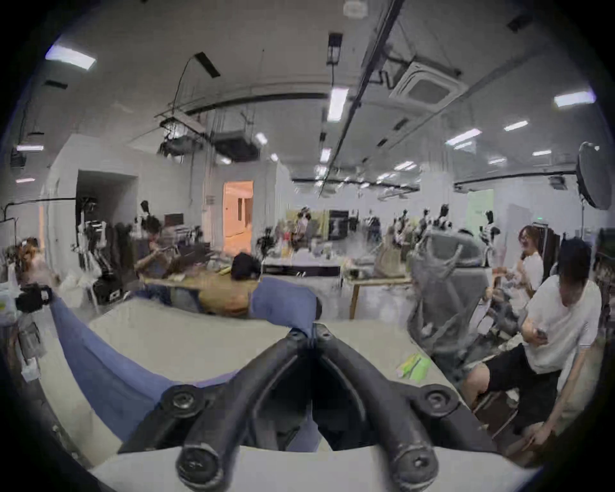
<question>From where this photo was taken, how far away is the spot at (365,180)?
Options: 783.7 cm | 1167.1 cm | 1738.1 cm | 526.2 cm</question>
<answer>783.7 cm</answer>
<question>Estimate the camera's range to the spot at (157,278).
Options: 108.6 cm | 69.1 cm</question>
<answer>108.6 cm</answer>
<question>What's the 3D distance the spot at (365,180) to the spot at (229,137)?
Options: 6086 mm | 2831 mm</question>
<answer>6086 mm</answer>
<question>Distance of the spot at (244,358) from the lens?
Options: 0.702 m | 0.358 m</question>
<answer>0.702 m</answer>
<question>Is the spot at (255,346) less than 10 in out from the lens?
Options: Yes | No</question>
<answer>No</answer>
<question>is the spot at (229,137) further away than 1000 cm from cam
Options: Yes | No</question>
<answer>No</answer>
